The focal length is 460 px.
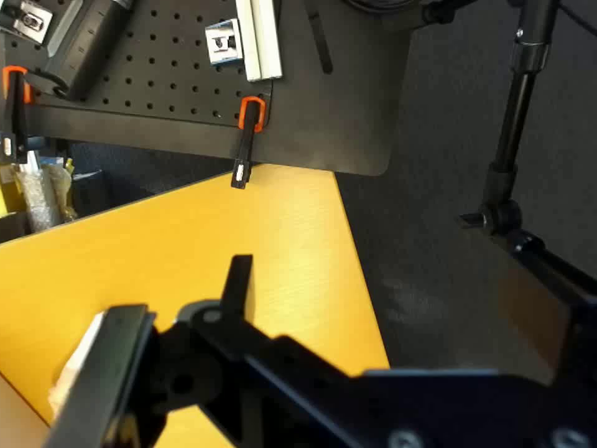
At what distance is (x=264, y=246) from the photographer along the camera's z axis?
2.282 ft

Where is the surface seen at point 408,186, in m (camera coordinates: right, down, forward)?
(0.335, -0.113, 1.392)

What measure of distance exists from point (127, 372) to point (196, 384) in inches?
1.02

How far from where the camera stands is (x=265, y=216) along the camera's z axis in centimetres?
68.4

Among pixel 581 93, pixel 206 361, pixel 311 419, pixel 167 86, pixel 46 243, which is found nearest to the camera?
pixel 311 419

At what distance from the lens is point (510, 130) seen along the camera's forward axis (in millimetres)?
378

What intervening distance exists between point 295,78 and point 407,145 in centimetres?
86.7

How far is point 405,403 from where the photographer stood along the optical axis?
8.3 cm

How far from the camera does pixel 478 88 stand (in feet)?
4.362

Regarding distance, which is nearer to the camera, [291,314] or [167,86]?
[167,86]

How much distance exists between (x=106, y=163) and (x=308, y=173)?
93.7 centimetres

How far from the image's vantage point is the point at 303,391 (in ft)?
0.271

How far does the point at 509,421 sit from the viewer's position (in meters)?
0.083

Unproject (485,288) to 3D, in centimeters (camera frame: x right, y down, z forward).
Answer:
(60.2, 20.8, 147.0)

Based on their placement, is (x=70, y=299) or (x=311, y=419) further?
(x=70, y=299)

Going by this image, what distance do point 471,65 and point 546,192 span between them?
0.452m

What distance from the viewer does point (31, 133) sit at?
1.861ft

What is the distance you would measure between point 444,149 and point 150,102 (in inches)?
40.37

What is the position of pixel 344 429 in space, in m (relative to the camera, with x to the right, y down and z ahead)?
(0.007, 0.032, 0.072)

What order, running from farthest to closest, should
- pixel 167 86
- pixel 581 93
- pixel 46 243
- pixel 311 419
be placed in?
pixel 581 93 > pixel 46 243 > pixel 167 86 > pixel 311 419

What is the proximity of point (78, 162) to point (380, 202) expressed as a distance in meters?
0.925

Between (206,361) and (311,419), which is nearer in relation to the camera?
(311,419)

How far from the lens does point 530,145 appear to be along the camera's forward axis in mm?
1365
